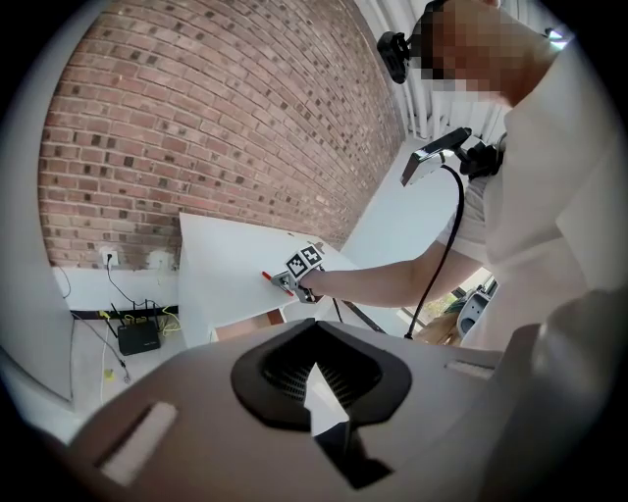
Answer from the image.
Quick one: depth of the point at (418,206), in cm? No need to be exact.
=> 165 cm
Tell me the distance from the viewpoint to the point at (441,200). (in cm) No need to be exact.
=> 149 cm
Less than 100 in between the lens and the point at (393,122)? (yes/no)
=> yes
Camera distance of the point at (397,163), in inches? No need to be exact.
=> 70 in
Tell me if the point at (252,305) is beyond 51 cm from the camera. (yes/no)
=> no
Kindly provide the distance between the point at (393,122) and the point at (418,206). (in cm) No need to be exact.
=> 109 cm
